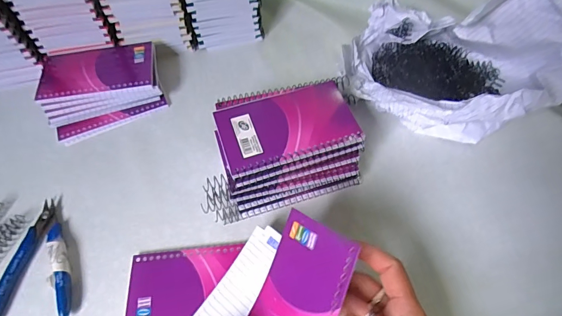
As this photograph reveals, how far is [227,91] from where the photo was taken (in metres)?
0.474

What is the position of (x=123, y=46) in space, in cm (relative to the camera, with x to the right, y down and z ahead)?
(-20.8, -14.6, 48.2)

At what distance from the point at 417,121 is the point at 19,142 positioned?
18.05 inches

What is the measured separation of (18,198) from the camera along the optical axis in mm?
392

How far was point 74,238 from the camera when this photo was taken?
1.190ft

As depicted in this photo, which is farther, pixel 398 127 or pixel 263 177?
pixel 398 127

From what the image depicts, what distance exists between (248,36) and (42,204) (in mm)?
327

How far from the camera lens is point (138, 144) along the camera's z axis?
0.427 m

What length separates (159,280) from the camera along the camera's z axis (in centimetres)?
33.2

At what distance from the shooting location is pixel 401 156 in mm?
402

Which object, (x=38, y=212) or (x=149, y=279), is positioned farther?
(x=38, y=212)

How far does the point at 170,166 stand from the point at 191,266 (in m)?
0.124

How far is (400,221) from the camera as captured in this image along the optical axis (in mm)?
362

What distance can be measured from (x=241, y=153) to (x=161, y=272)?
133 mm

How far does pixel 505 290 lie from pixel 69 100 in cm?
49.3

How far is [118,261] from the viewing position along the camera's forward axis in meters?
0.347

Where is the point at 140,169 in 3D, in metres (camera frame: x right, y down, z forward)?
(-0.158, 0.013, 0.408)

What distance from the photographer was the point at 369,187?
383 millimetres

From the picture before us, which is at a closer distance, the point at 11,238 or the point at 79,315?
the point at 79,315

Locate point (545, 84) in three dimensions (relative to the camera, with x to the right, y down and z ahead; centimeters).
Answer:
(29.7, -8.2, 40.9)

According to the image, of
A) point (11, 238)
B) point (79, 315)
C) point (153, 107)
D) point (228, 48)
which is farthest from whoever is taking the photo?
point (228, 48)

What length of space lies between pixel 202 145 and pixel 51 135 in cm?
17.9

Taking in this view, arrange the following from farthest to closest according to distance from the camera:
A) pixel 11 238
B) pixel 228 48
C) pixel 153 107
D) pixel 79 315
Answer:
pixel 228 48, pixel 153 107, pixel 11 238, pixel 79 315
